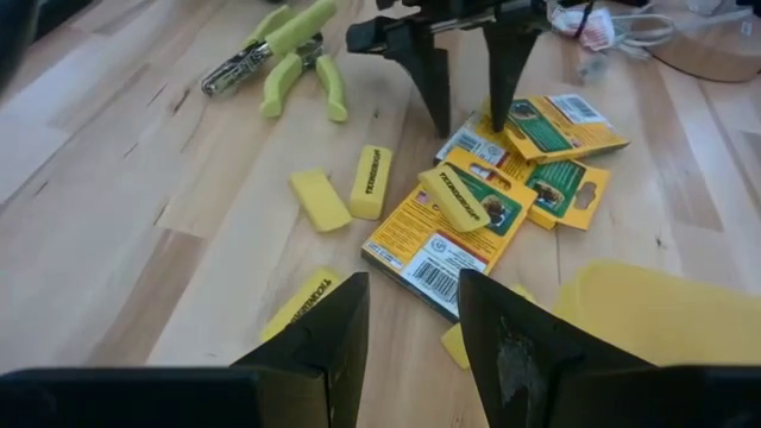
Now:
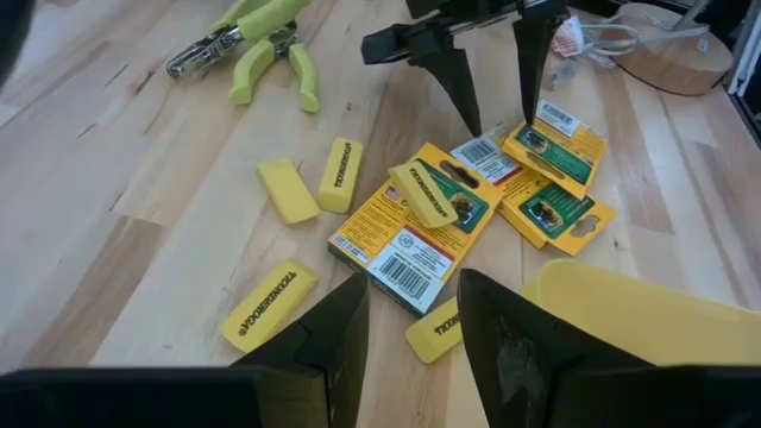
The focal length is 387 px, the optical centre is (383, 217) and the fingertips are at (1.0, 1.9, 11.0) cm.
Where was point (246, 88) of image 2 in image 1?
[276, 101]
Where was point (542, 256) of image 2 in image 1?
[580, 256]
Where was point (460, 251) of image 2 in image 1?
[494, 254]
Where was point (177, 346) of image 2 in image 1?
[222, 354]
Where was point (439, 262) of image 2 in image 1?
[473, 265]
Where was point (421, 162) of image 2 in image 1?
[450, 166]
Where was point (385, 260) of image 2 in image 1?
[419, 266]
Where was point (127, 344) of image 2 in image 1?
[174, 353]
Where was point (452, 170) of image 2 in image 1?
[482, 173]
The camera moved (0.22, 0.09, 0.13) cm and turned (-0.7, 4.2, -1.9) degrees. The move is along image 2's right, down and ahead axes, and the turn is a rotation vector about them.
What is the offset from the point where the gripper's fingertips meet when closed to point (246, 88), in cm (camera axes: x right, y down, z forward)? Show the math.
In image 1: (276, 101)
Lens distortion: small
With the camera's turn undone = (276, 101) rotated by (0.7, -4.2, 1.9) degrees = (248, 89)
Disparity in x = 248 - 246 = 2 px, too small to triangulate
Depth by eye ~ 28.7 cm
Right of the camera = (x - centre x) * depth / focal length = (246 - 383) * 28.7 / 387 = -10.2 cm
Down from the camera = (y - centre y) * depth / focal length = (88 - 217) * 28.7 / 387 = -9.6 cm
Offset = (right, down, depth) - fingertips = (-10.2, -9.6, 28.7) - (1.0, 1.9, 11.0) = (-11.2, -11.5, 17.7) cm
Between the fingers? no
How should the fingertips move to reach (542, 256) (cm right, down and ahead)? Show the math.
In image 1: (580, 256)
Lens distortion: small
With the camera's turn undone = (580, 256) rotated by (0.7, -4.2, 1.9) degrees = (544, 256)
Disparity in x = 544 - 542 = 2 px, too small to triangulate
Depth by eye ~ 26.8 cm
Right of the camera = (x - centre x) * depth / focal length = (542 - 383) * 26.8 / 387 = 11.0 cm
Down from the camera = (y - centre y) * depth / focal length = (256 - 217) * 26.8 / 387 = 2.7 cm
Offset = (right, down, depth) - fingertips = (11.0, 2.7, 26.8) - (1.0, 1.9, 11.0) = (10.0, 0.8, 15.8) cm
Between the fingers? no
